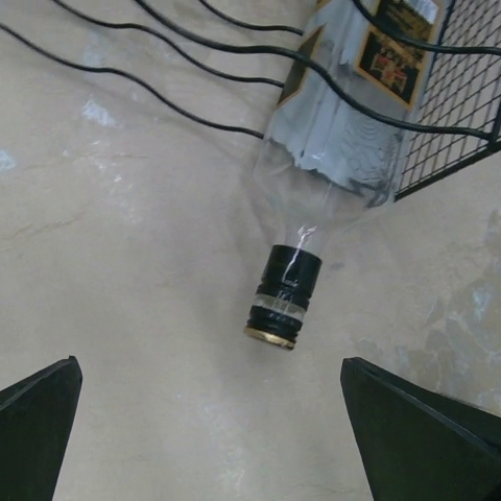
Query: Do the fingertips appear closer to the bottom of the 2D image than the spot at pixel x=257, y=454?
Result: No.
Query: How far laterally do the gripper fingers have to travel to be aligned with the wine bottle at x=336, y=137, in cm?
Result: 6.5 cm to the right, roughly.
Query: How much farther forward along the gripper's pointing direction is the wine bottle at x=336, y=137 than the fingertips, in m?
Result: 0.127 m from the fingertips.
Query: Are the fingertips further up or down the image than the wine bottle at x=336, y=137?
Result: In the image, the fingertips appear further down.
